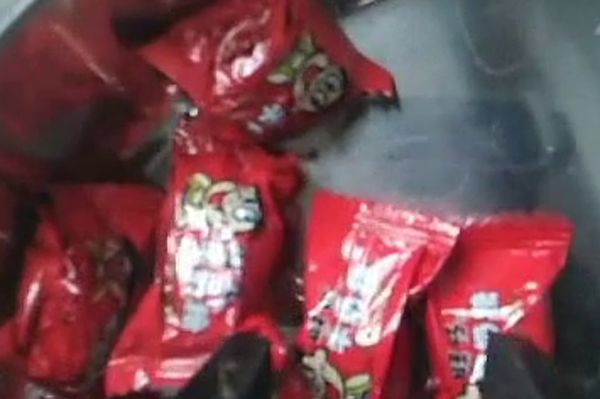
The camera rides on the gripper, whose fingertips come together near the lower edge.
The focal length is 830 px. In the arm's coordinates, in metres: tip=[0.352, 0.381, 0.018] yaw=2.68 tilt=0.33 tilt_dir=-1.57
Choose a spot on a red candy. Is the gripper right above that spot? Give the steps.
Red candy: at (261, 58)
Spot straight below the gripper: (383, 384)
Offset right in the picture ≈ -0.022 m
Offset up in the picture ≈ 0.048 m
Picture right, in the arm's axes = (cos(yaw), sin(yaw)) = (cos(2.68), sin(2.68)) = (-0.895, 0.445)
Picture up, in the arm's axes = (-sin(yaw), cos(yaw)) = (-0.445, -0.895)
Move = offset right × picture right + offset up × picture up = -0.022 × (-0.895, 0.445) + 0.048 × (-0.445, -0.895) = (-0.002, -0.053) m
Goal = tip + move = (0.352, 0.381) + (-0.002, -0.053) = (0.350, 0.328) m
Distance to move = √((-0.002)² + (-0.053)²) = 0.053 m
Lined up (within 0.02 m)? 0.053 ≥ 0.02, so no
